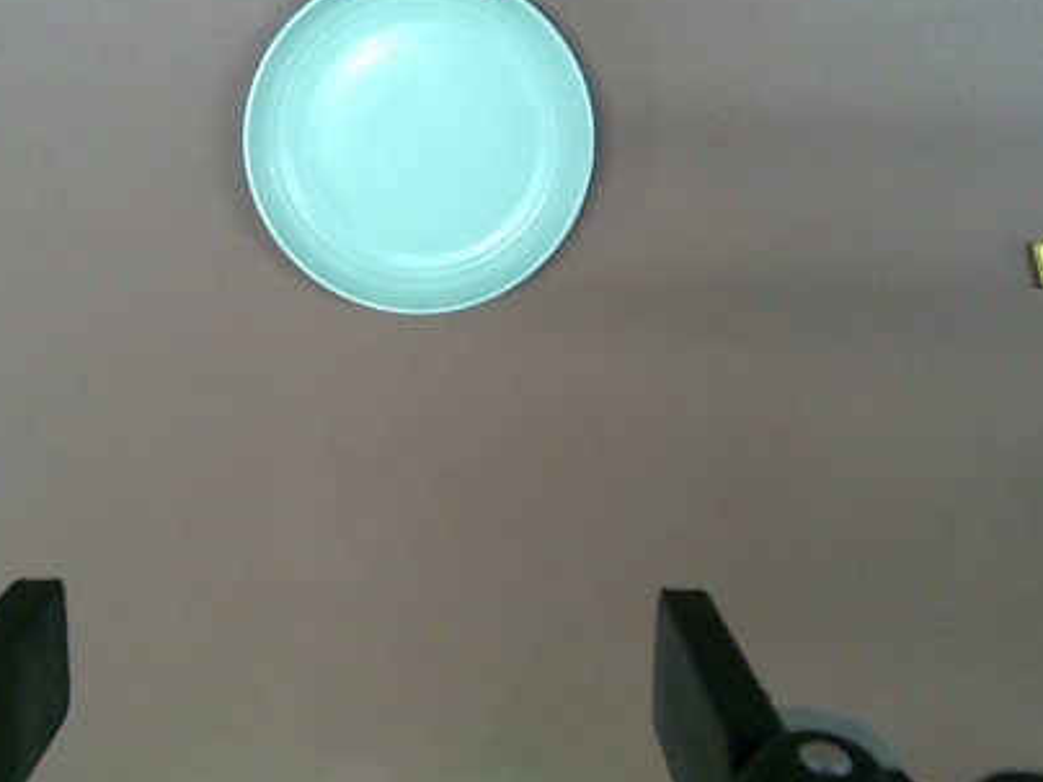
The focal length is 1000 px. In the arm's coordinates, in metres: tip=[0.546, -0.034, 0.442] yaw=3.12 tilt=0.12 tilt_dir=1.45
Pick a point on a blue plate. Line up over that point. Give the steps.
Blue plate: at (422, 127)
Spot straight below the gripper: (416, 210)
Error right in the picture ~ 0.004 m
Error up in the picture ~ 0.049 m
Picture right, in the arm's axes = (cos(yaw), sin(yaw)) = (cos(3.12), sin(3.12)) = (-1.000, 0.022)
Picture up, in the arm's axes = (-sin(yaw), cos(yaw)) = (-0.022, -1.000)
Move = error right * picture right + error up * picture up = 0.004 * (-1.000, 0.022) + 0.049 * (-0.022, -1.000) = (-0.005, -0.049) m
Goal = tip + move = (0.546, -0.034) + (-0.005, -0.049) = (0.541, -0.083) m
Length of the move = sqrt((-0.005)**2 + (-0.049)**2) = 0.049 m
Lined up to begin with (within 0.02 m)? 0.049 >= 0.02, so no
